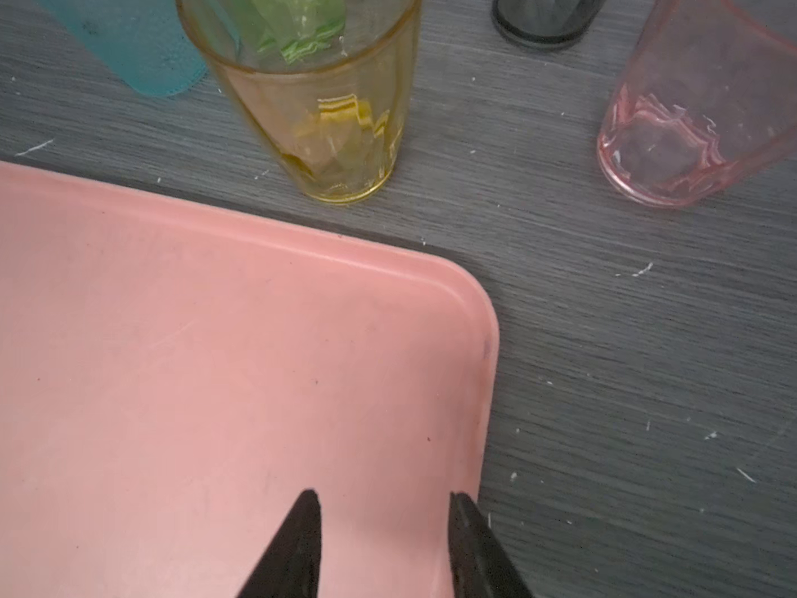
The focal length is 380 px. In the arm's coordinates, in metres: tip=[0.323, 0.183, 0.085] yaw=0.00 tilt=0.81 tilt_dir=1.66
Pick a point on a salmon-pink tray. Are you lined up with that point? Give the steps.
Salmon-pink tray: at (141, 363)
Spot straight below the gripper: (401, 479)
Gap right in the image ≈ -0.123 m
Gap up in the image ≈ 0.048 m
Image right, in the arm's axes = (cos(yaw), sin(yaw)) = (cos(0.00), sin(0.00)) = (1.000, 0.000)
Image up, in the arm's axes = (-sin(yaw), cos(yaw)) = (0.000, 1.000)
Move = gap right · image right + gap up · image up = -0.123 · (1.000, 0.000) + 0.048 · (0.000, 1.000) = (-0.123, 0.048) m
Target = tip + move = (0.323, 0.183) + (-0.123, 0.048) = (0.200, 0.231) m
Length of the move = √((-0.123)² + 0.048²) = 0.132 m
Lined up (within 0.02 m)? 0.132 ≥ 0.02, so no
